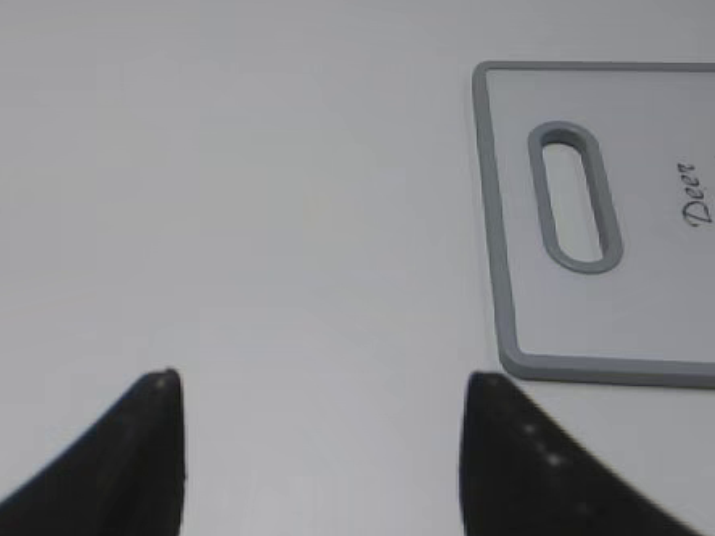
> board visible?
Yes.
